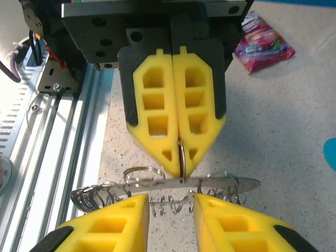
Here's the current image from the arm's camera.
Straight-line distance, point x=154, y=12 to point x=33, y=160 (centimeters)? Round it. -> Around 31 cm, point to point.
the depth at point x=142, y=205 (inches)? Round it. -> Its depth is about 3 in.
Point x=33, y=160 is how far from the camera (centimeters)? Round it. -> The camera is 31 cm from point x=33, y=160.
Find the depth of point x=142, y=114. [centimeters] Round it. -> The camera is 10 cm from point x=142, y=114.
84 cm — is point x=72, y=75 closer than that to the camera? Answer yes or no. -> yes
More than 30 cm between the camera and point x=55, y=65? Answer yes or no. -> yes
